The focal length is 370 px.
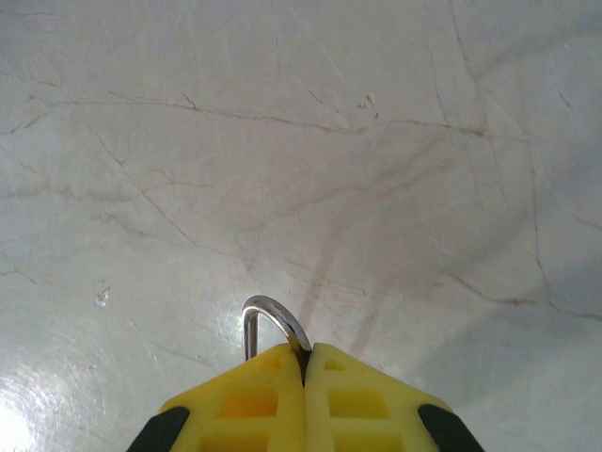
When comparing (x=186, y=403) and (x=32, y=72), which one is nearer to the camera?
(x=186, y=403)

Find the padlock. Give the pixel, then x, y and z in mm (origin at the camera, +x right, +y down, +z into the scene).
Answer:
(268, 301), at (-10, 27, 134)

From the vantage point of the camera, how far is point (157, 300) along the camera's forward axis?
0.501 ft

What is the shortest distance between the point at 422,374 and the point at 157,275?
0.354ft

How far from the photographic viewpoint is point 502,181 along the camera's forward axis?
0.366 feet

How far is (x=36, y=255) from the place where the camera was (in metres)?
0.17

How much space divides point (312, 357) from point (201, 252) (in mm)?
75

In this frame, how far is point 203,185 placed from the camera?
13.8 centimetres

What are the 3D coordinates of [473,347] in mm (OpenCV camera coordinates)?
(59, 40, 122)

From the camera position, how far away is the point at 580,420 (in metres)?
0.12

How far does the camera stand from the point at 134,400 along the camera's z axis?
16.6 centimetres

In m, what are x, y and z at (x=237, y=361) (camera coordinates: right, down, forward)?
(-0.024, 0.053, 0.147)

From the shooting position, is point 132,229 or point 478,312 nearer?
point 478,312

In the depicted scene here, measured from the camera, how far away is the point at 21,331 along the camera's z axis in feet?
0.58

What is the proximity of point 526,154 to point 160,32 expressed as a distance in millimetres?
130

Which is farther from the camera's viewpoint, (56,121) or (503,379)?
(56,121)

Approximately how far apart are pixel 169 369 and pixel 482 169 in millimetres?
143

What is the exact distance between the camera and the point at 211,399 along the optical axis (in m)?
0.07
